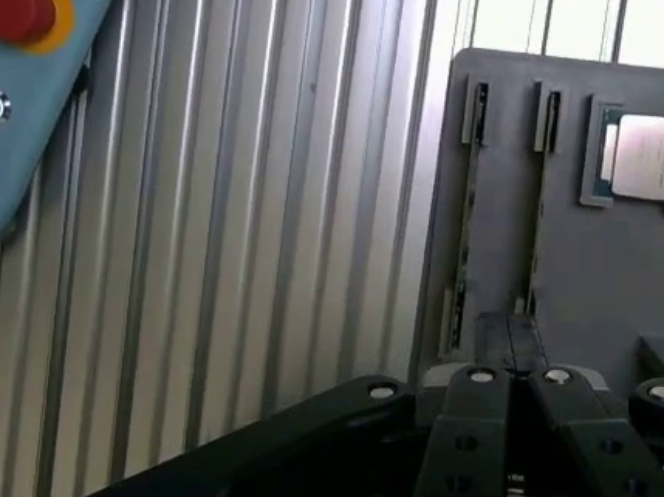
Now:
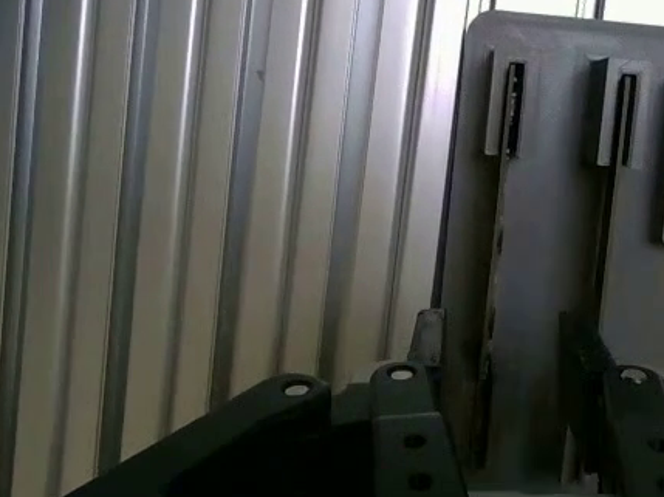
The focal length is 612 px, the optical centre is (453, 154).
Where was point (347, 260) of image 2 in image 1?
[369, 215]
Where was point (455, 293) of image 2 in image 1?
[442, 237]
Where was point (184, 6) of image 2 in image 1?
[263, 41]
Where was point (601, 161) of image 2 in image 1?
[537, 149]
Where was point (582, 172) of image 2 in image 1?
[527, 155]
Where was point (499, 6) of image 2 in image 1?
[474, 44]
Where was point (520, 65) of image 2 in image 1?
[485, 85]
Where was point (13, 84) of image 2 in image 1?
[147, 91]
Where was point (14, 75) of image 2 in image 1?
[148, 85]
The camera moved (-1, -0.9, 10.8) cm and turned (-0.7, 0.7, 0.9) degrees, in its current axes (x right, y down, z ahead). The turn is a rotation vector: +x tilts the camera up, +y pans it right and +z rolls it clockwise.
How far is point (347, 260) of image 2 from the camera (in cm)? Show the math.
In image 1: (369, 215)
Lens distortion: small
With the camera's turn undone = (369, 215) rotated by (0.7, -0.7, -0.9) degrees = (362, 209)
Disparity in y = 209 - 260 = -51 px
Pixels from centre = 209 - 154 = 55 px
Depth = (focal length * move down - pixels from centre * move ahead) / disparity = (612 * (-0.9) - 55 * 10.8) / (-51) = (-550.8 - 594) / (-51) = -1144.8 / (-51) = 22.4 cm
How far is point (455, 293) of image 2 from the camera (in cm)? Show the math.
In image 1: (442, 237)
Lens distortion: small
With the camera's turn undone = (442, 237) rotated by (0.7, -0.7, -0.9) degrees = (436, 230)
Disparity in y = 230 - 293 = -63 px
Pixels from centre = 230 - 154 = 76 px
Depth = (focal length * move down - pixels from centre * move ahead) / disparity = (612 * (-0.9) - 76 * 10.8) / (-63) = (-550.8 - 820.8) / (-63) = -1371.6 / (-63) = 21.8 cm
